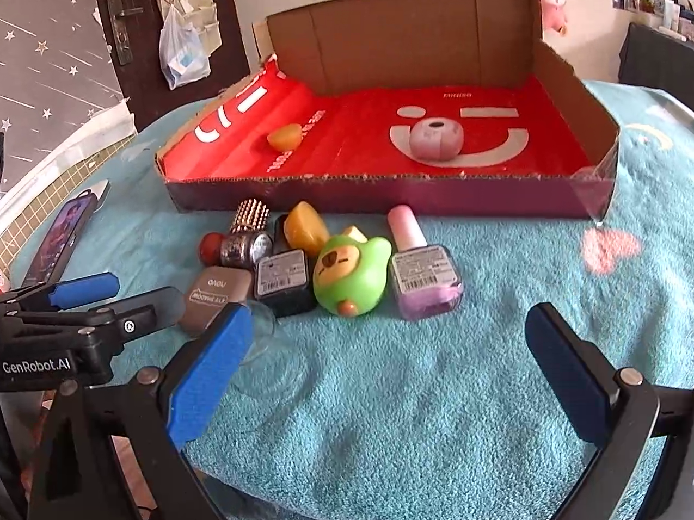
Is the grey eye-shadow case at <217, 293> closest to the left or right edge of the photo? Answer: left
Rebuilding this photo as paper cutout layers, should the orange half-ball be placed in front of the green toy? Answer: no
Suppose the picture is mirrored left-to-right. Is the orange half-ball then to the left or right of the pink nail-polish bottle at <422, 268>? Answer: right
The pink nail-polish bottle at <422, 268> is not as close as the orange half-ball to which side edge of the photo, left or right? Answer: left
